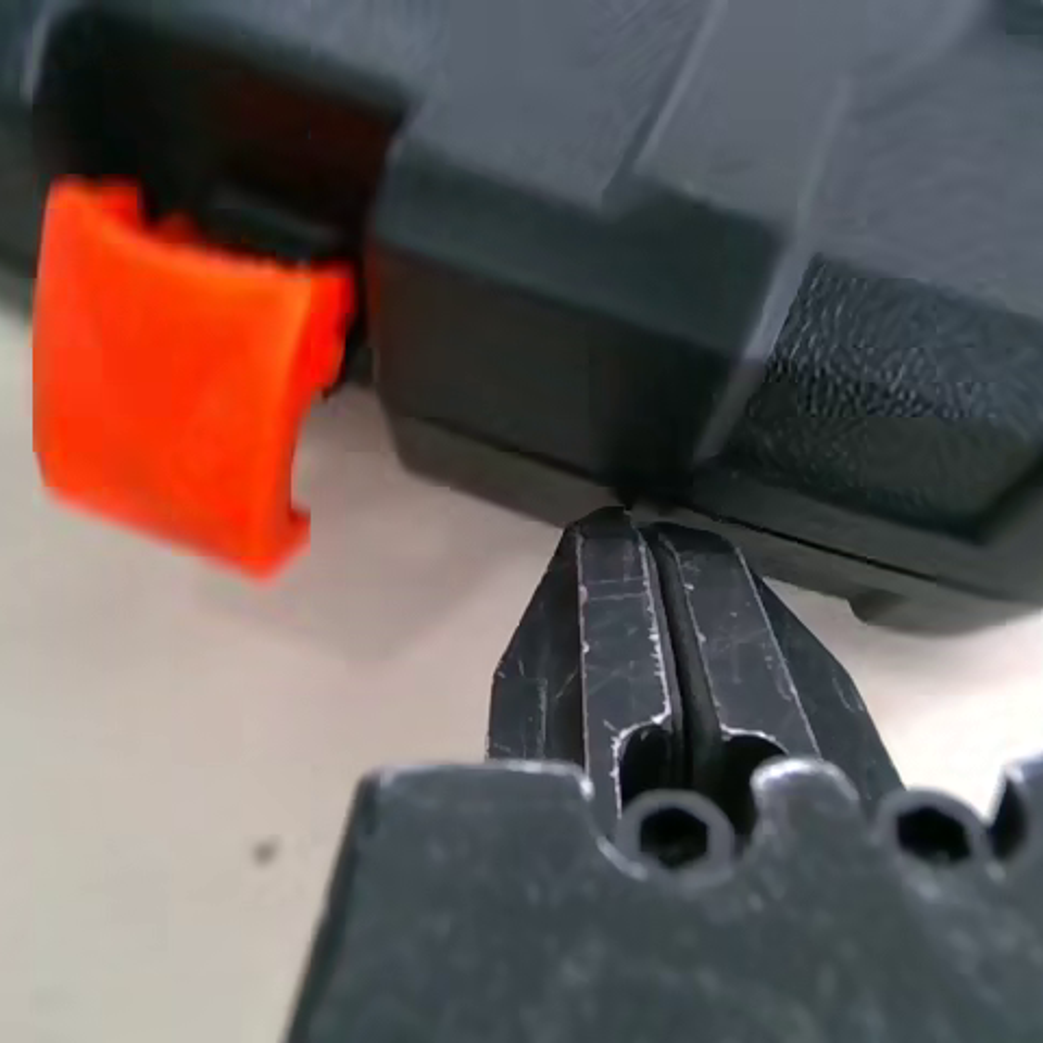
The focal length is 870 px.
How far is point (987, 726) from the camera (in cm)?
11.8
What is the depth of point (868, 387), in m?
0.07
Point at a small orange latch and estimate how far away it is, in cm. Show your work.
Position in the image: (185, 353)
Opposite edges: (35, 345), (309, 405)
Size in the image = √((309 − 35)² + (405 − 345)²) = 280 px
Physical size ≈ 2.7 cm
Distance from the camera = focal length × physical size ÷ size in the image = 870 × 2.7 ÷ 280 = 8.4 cm
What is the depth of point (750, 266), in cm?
7.1
